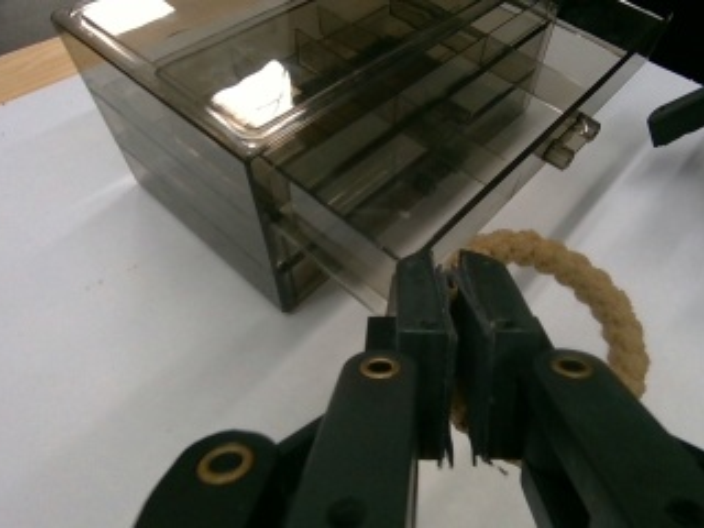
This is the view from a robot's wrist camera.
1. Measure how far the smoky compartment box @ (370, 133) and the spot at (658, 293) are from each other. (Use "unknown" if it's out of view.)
Roughly 18.4 centimetres
